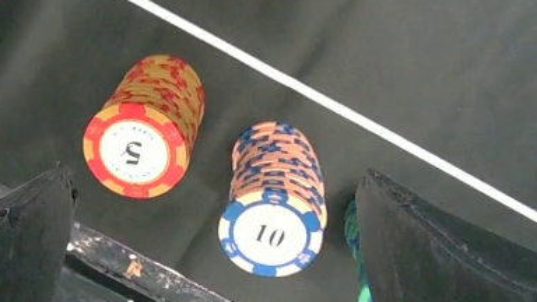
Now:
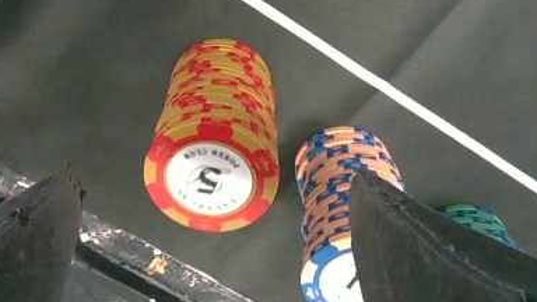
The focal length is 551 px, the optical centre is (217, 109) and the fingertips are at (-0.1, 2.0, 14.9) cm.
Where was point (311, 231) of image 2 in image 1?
[231, 200]
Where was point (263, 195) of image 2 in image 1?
[179, 163]
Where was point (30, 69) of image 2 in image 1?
[10, 94]
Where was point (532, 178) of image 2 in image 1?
[436, 156]
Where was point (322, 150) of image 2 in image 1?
[249, 141]
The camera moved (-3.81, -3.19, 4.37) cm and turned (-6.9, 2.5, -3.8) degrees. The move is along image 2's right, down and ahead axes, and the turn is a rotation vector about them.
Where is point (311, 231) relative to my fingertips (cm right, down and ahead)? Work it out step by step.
Match in image 1: (231, 200)
Lens distortion: small
With the camera's turn undone = (231, 200) rotated by (6.9, -2.5, 3.8) degrees = (203, 133)
Parallax in x = 203 − 311 = -108 px
Pixels from centre = 203 − 217 = -14 px
Depth = (focal length × move right − pixels from centre × move ahead) ÷ parallax = (551 × (-3.81) − (-14) × 4.37) ÷ (-108) = (-2099.31 − (-61.18)) ÷ (-108) = -2038.13 ÷ (-108) = 18.9 cm
Right of the camera = (x − centre x) × depth ÷ focal length = (311 − 217) × 18.9 ÷ 551 = 3.2 cm
Down from the camera = (y − centre y) × depth ÷ focal length = (231 − 109) × 18.9 ÷ 551 = 4.2 cm
Offset = (right, down, depth) − fingertips = (3.2, 4.2, 18.9) − (-0.1, 2.0, 14.9) = (3.3, 2.2, 4.0) cm
Is that point where the fingertips would close? no
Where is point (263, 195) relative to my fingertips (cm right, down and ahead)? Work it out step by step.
Match in image 1: (179, 163)
Lens distortion: small
With the camera's turn undone = (179, 163) rotated by (6.9, -2.5, 3.8) degrees = (154, 93)
Parallax in x = 154 − 263 = -109 px
Pixels from centre = 154 − 217 = -63 px
Depth = (focal length × move right − pixels from centre × move ahead) ÷ parallax = (551 × (-3.81) − (-63) × 4.37) ÷ (-109) = (-2099.31 − (-275.31)) ÷ (-109) = -1824 ÷ (-109) = 16.7 cm
Right of the camera = (x − centre x) × depth ÷ focal length = (263 − 217) × 16.7 ÷ 551 = 1.4 cm
Down from the camera = (y − centre y) × depth ÷ focal length = (195 − 109) × 16.7 ÷ 551 = 2.6 cm
Offset = (right, down, depth) − fingertips = (1.4, 2.6, 16.7) − (-0.1, 2.0, 14.9) = (1.5, 0.6, 1.8) cm
Is that point where the fingertips would close? maybe
